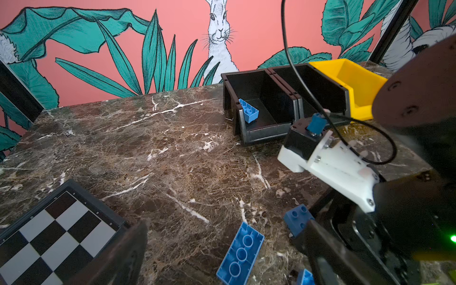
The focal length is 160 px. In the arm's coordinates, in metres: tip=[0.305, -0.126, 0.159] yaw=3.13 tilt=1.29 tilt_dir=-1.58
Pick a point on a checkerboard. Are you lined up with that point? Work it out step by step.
Checkerboard: at (56, 237)
Spot straight below the gripper: (221, 274)
Gap right in the picture ≈ -0.197 m
Gap up in the picture ≈ 0.033 m
Picture right, in the arm's axes = (cos(yaw), sin(yaw)) = (cos(3.13), sin(3.13)) = (-1.000, 0.012)
Picture up, in the arm's axes = (-sin(yaw), cos(yaw)) = (-0.012, -1.000)
Move = gap right * picture right + gap up * picture up = -0.197 * (-1.000, 0.012) + 0.033 * (-0.012, -1.000) = (0.197, -0.035) m
Goal = tip + move = (0.305, -0.126) + (0.197, -0.035) = (0.502, -0.161) m
Distance to move = sqrt(0.197^2 + (-0.035)^2) = 0.200 m
Lined up (within 0.02 m)? 0.200 >= 0.02, so no
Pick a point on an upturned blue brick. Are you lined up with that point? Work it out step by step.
Upturned blue brick: at (240, 254)
Spot straight below the gripper: (221, 274)
Gap right in the picture ≈ 0.023 m
Gap up in the picture ≈ 0.018 m
Picture right, in the arm's axes = (cos(yaw), sin(yaw)) = (cos(3.13), sin(3.13)) = (-1.000, 0.012)
Picture up, in the arm's axes = (-sin(yaw), cos(yaw)) = (-0.012, -1.000)
Move = gap right * picture right + gap up * picture up = 0.023 * (-1.000, 0.012) + 0.018 * (-0.012, -1.000) = (-0.023, -0.018) m
Goal = tip + move = (0.305, -0.126) + (-0.023, -0.018) = (0.282, -0.144) m
Distance to move = sqrt((-0.023)^2 + (-0.018)^2) = 0.029 m
Lined up (within 0.02 m)? 0.029 >= 0.02, so no
